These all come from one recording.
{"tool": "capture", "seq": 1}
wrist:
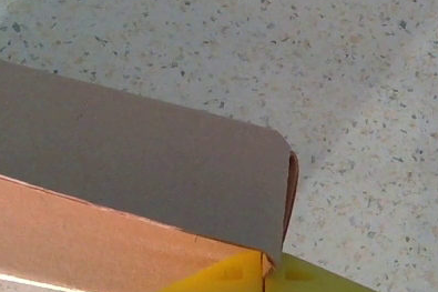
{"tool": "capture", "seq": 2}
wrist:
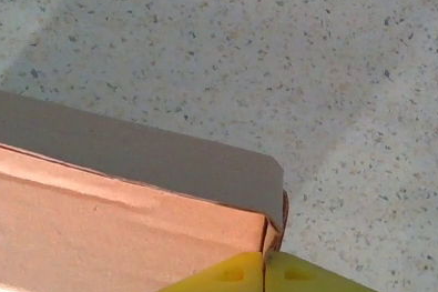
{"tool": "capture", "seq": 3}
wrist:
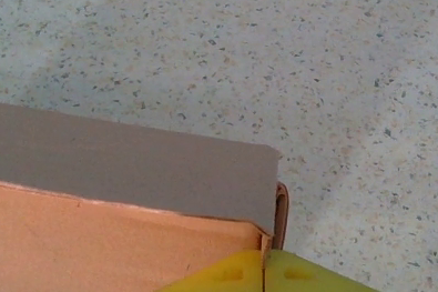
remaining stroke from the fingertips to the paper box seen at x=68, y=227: 10 mm
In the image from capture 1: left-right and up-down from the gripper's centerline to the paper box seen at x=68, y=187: left 39 mm, then up 22 mm
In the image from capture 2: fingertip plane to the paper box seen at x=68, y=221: 26 mm
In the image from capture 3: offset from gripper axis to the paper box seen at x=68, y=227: left 45 mm, then up 5 mm
